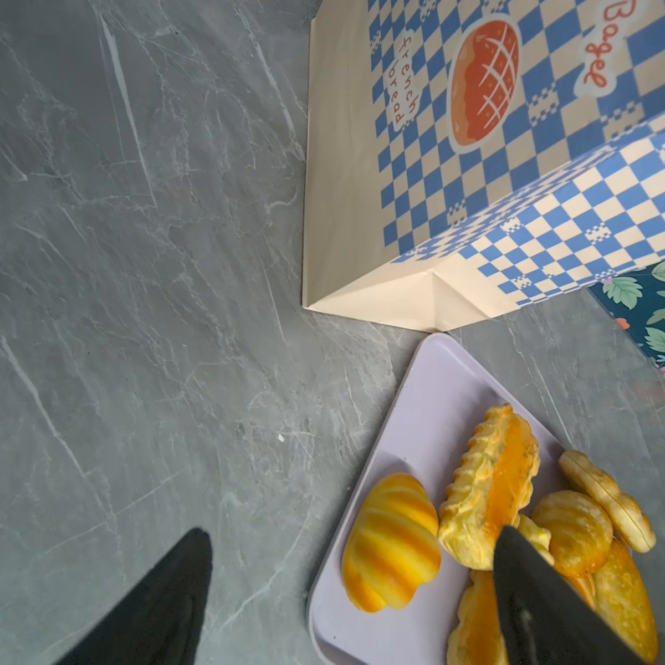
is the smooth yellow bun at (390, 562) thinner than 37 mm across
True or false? false
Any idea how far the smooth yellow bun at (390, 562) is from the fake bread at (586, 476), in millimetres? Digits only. 280
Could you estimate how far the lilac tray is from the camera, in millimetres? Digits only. 379
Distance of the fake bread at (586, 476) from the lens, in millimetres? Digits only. 410
